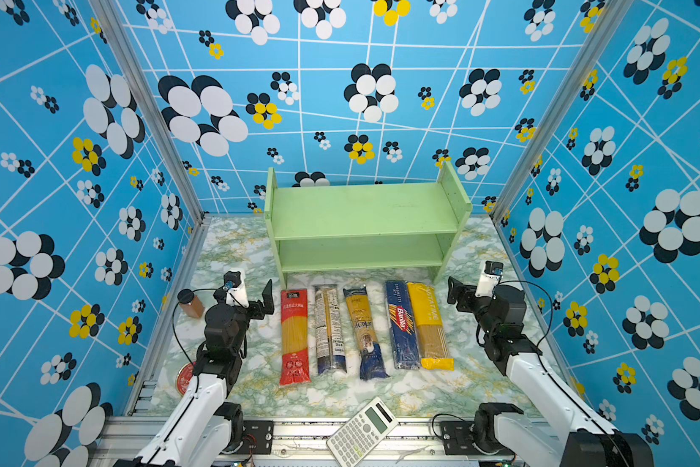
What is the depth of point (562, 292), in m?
0.928
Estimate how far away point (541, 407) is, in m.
0.510
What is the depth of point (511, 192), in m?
1.137
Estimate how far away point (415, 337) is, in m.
0.885
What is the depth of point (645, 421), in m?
0.680
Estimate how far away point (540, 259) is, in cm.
99.4
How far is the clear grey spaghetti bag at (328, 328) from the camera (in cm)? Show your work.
Opposite edges: (325, 285), (332, 371)
Physical size ≈ 25.8 cm
Size in pixels = √((332 - 325)² + (371 - 285)²) = 86 px
Focal length ≈ 310 px
Depth = focal length · physical size / size in pixels = 310 · 25.8 / 86 = 93.0 cm
